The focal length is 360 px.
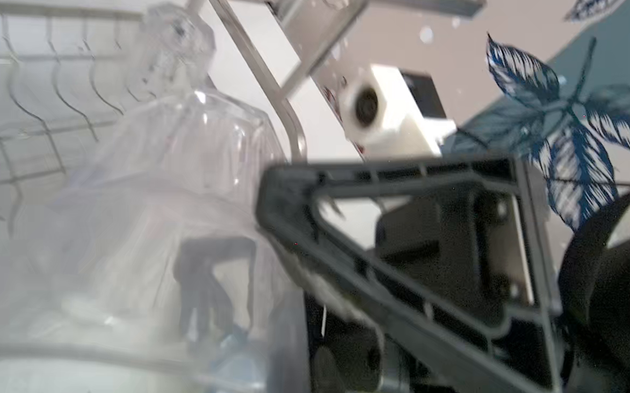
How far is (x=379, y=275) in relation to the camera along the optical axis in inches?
3.67

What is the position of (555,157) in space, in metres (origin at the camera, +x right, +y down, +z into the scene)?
(0.351, -0.056, 0.543)

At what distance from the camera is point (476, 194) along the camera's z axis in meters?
0.114

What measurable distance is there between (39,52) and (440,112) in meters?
0.419

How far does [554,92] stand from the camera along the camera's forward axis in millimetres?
520

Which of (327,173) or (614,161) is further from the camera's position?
(614,161)

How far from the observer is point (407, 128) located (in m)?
0.170

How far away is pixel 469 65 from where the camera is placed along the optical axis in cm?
57.8

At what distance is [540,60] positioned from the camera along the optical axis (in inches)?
20.45

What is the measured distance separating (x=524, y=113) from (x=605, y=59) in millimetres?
112

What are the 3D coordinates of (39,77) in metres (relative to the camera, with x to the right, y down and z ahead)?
(-0.287, -0.116, 0.354)

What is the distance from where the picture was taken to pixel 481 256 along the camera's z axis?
11.2cm

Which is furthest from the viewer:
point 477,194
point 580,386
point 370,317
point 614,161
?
point 614,161

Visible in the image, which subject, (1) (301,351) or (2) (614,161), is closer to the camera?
(1) (301,351)

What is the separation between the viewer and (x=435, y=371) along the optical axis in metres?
0.091

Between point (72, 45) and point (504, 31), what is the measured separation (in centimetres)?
58.7

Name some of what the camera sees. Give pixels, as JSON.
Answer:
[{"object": "clear glass", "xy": [121, 261]}]

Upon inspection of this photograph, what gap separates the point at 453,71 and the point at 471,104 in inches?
2.31
